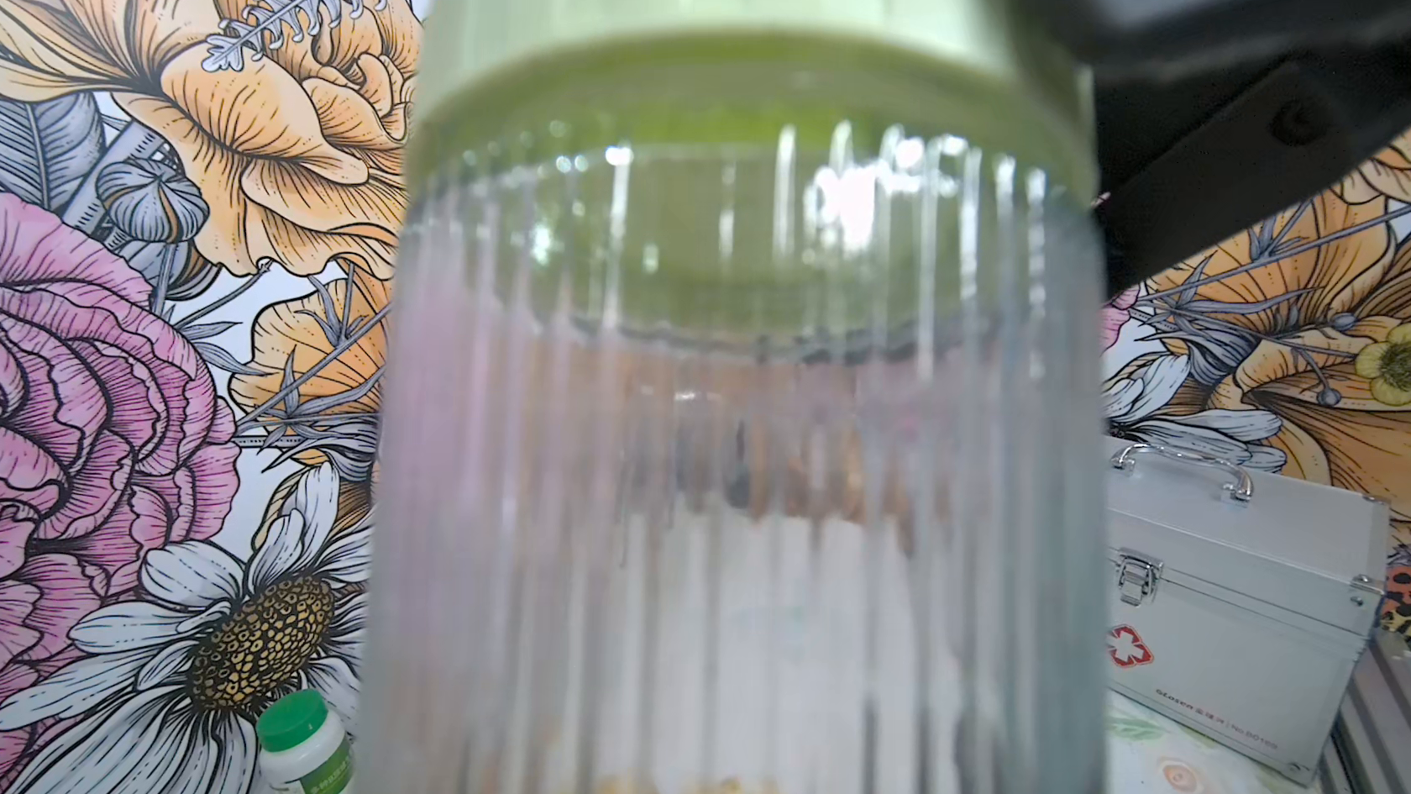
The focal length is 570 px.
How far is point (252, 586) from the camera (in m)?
0.445
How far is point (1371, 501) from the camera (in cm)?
45.4
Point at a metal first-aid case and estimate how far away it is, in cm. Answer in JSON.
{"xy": [1234, 596], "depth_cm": 42.4}
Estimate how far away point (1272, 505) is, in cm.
46.0
